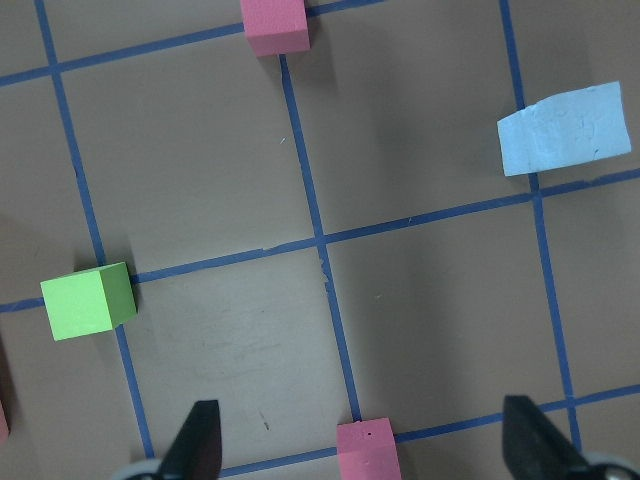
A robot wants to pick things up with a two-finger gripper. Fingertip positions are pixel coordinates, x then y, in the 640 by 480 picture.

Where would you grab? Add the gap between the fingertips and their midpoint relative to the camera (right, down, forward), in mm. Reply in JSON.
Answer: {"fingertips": [[83, 341], [92, 258]], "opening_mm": 89, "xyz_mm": [-243, 61, 481]}

